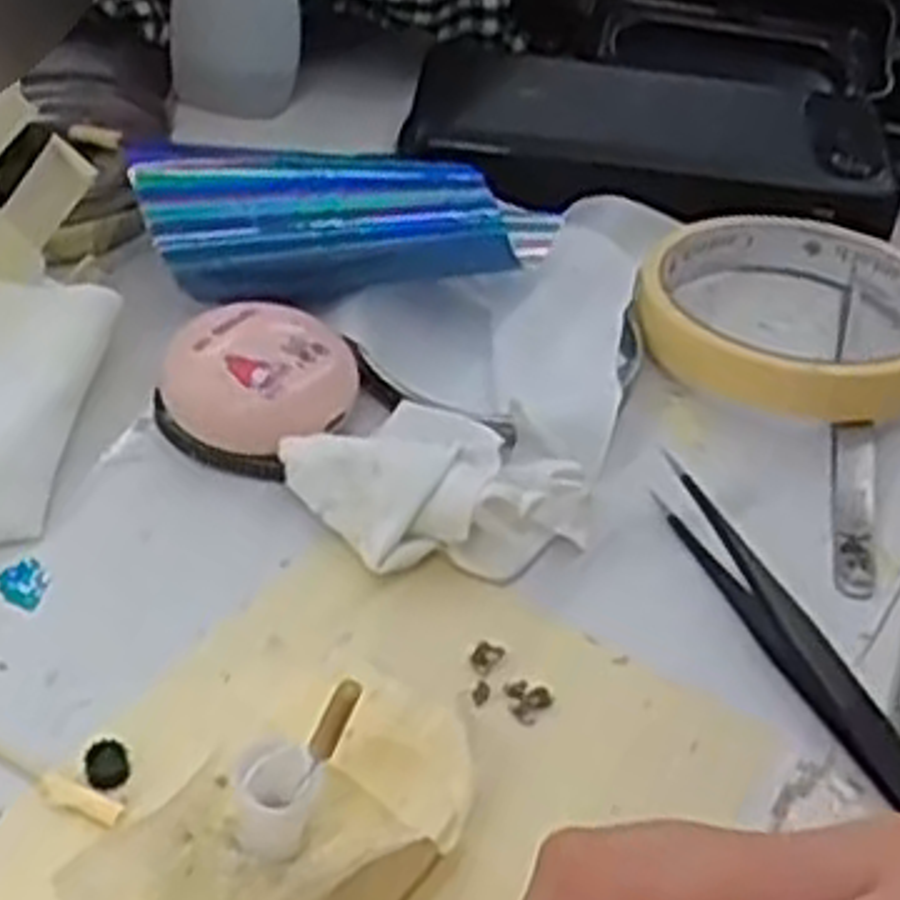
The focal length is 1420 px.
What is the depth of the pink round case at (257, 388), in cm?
36.1
